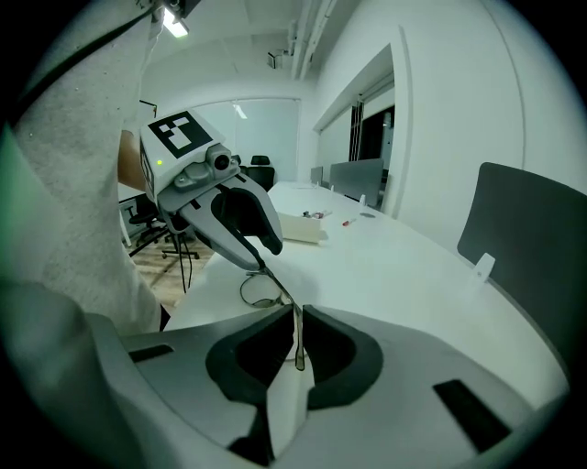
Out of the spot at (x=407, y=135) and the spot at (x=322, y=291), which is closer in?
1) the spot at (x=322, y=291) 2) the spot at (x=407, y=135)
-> 1
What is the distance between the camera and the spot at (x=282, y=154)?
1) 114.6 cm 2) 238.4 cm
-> 2
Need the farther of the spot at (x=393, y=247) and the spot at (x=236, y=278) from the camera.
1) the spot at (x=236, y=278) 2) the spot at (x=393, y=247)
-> 2
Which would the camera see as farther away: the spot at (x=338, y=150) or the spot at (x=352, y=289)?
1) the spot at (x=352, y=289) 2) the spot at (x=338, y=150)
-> 2
